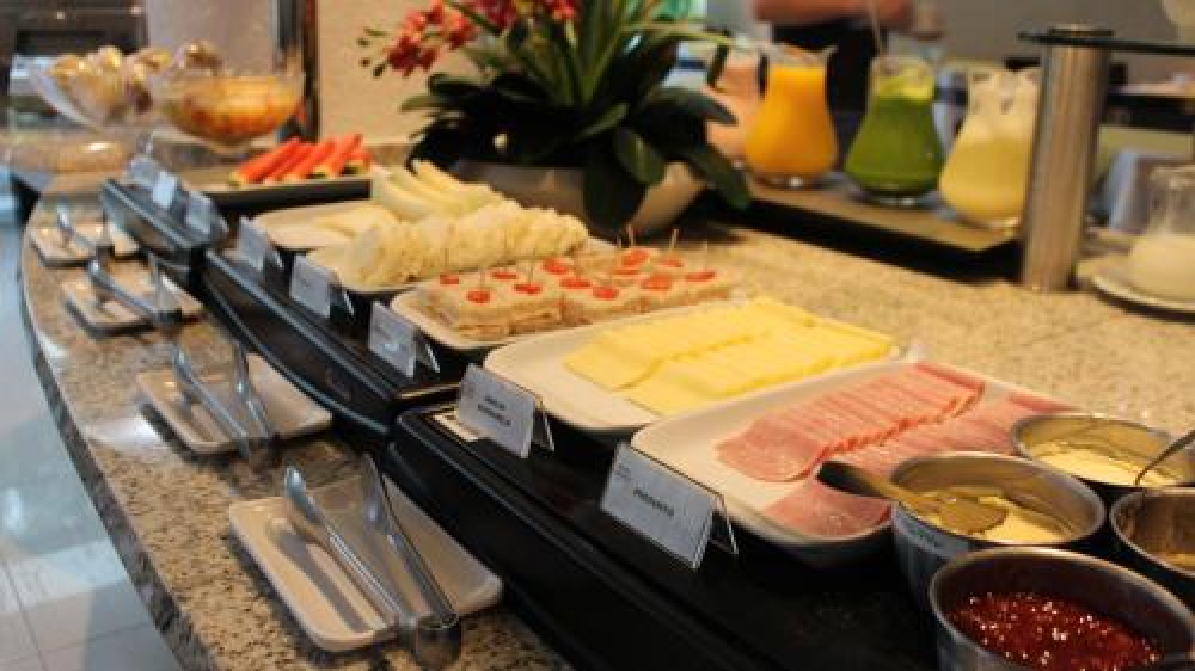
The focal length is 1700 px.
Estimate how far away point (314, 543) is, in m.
1.257
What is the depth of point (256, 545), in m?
1.244
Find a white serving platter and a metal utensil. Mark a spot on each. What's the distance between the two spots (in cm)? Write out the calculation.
White serving platter: pixel (761, 495), depth ~ 119.5 cm
Metal utensil: pixel (443, 614), depth ~ 112.5 cm
Offset across the image ~ 22.9 cm
Depth offset = 119.5 - 112.5 = 7.0 cm
Total distance = sqrt(offset across the image**2 + depth offset**2) = sqrt(22.9**2 + 7.0**2) = 23.9 cm
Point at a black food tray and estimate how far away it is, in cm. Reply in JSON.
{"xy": [321, 354], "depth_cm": 153.8}
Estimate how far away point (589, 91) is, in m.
2.053
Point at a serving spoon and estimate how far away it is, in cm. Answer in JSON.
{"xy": [918, 502], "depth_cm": 108.6}
